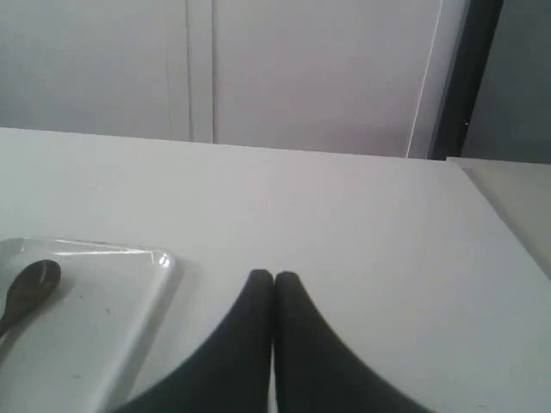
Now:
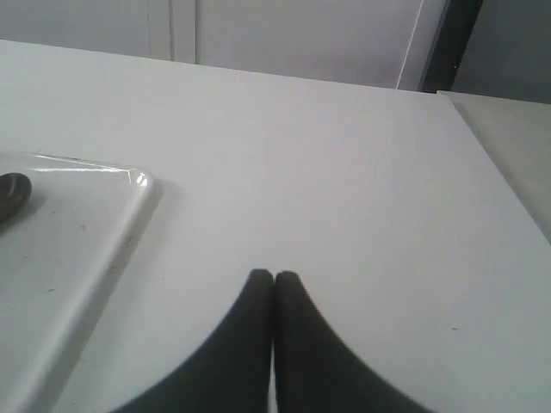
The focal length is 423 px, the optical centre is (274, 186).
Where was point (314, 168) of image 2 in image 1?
[331, 240]
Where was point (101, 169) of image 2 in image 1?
[126, 251]
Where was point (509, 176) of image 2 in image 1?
[527, 241]
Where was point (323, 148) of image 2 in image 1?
[338, 219]
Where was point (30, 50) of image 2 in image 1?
[61, 139]
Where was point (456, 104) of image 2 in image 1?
[466, 170]
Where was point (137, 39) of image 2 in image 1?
[159, 123]
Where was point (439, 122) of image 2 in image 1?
[451, 188]
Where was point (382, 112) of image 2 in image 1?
[394, 180]
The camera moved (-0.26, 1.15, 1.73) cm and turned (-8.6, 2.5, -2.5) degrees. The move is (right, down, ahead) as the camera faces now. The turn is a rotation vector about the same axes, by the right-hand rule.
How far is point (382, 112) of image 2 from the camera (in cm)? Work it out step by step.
Match in image 1: (394, 180)
Lens distortion: small
Without the rotation = (394, 180) rotated by (8.6, -2.5, 2.5) degrees = (377, 121)
Parallax in y = 121 − 112 = 9 px, too small to triangulate
Estimated depth ≈ 62.1 cm
